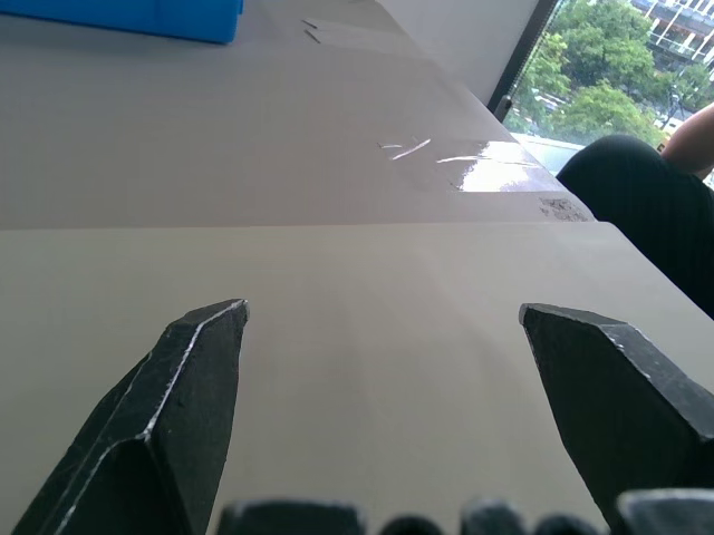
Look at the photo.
Along the camera's viewing axis, the spot at 290,279 is 15.7 centimeters out.
Along the camera's viewing axis, the spot at 220,459 is 8.1 centimeters out.
Along the camera's viewing axis, the spot at 414,328 is 15.4 centimeters out.
Along the camera's viewing axis, the spot at 350,132 is 26.6 centimeters out.
Along the camera's viewing axis, the spot at 191,46 is 29.4 centimeters out.
Along the camera's viewing axis, the spot at 587,332 is 7.8 centimeters out.
From the viewpoint of this photo, the spot at 380,308 is 15.8 centimeters away.
